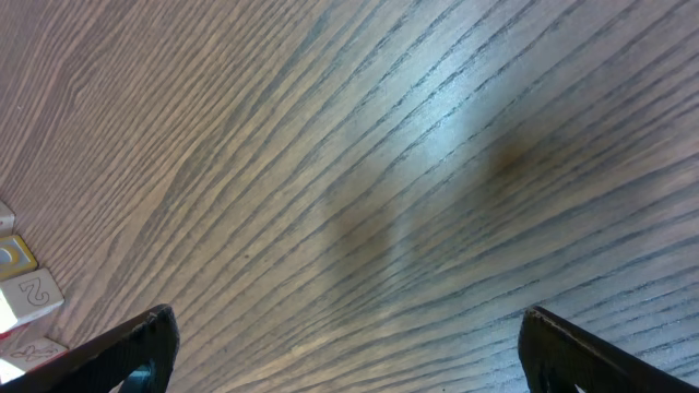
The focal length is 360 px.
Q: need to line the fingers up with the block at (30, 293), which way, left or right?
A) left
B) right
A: A
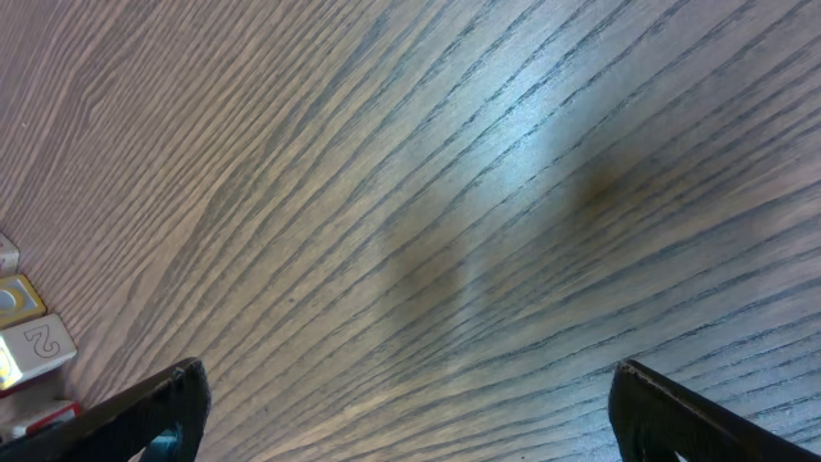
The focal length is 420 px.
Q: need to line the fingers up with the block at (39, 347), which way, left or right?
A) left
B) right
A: A
